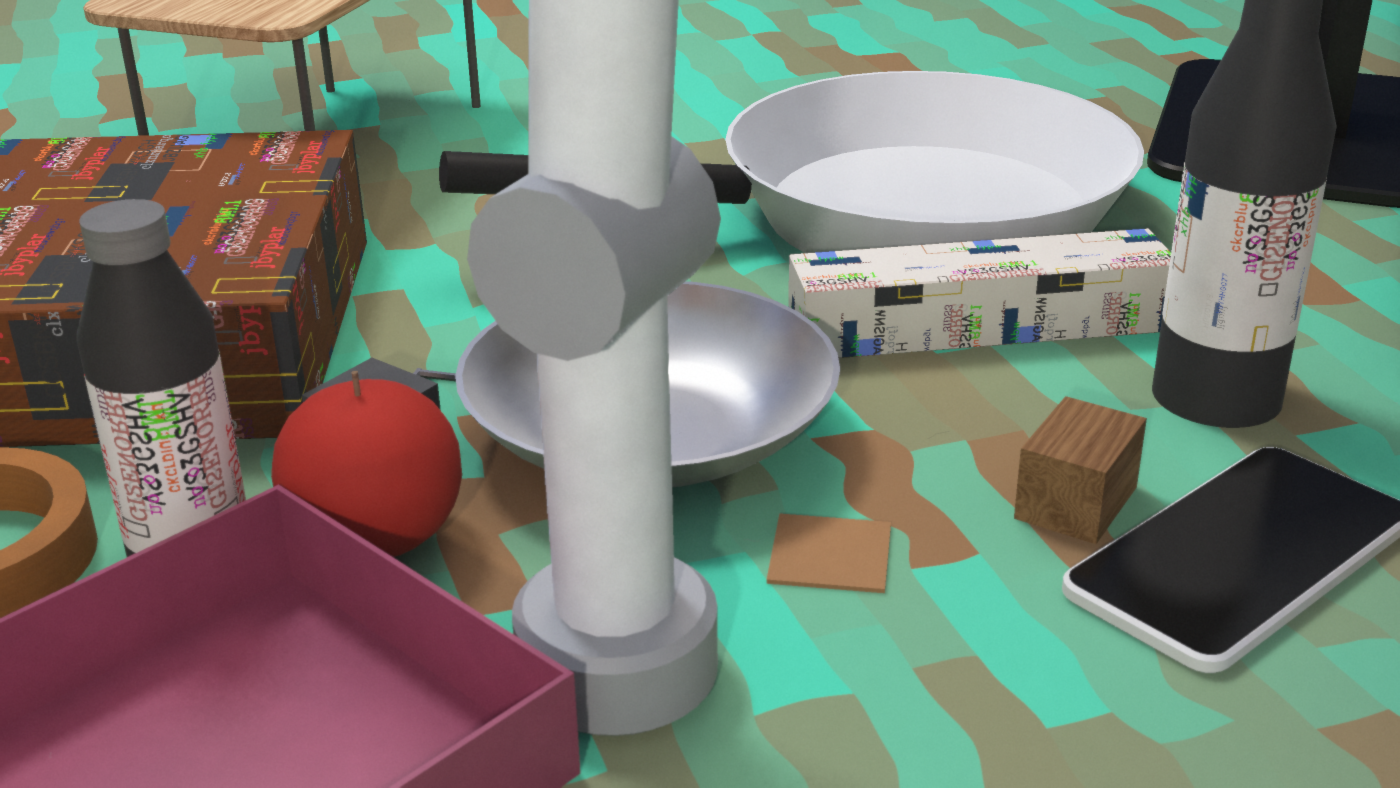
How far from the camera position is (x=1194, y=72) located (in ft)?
3.756

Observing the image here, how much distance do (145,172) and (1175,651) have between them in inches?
22.37

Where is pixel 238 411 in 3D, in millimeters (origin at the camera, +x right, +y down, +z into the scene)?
(-211, 8, 742)

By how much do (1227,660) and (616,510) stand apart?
0.236 metres

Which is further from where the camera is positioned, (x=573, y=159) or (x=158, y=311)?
(x=158, y=311)

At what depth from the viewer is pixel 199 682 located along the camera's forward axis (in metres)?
0.596

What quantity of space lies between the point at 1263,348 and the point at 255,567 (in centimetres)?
44.5

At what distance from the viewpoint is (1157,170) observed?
1006mm

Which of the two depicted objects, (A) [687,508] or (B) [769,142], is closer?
(A) [687,508]

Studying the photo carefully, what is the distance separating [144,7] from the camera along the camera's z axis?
35.84 inches

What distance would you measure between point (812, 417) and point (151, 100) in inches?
26.43

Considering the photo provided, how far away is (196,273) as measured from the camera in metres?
0.743

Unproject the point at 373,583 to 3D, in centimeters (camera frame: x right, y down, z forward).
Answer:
(-12.2, 7.1, 60.6)

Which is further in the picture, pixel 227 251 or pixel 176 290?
pixel 227 251

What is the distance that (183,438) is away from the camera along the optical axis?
0.620m

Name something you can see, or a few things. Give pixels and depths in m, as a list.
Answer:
- phone (1235,558): 0.646 m
- block (1079,469): 0.658 m

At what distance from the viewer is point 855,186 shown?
990 mm

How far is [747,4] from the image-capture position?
1334 mm
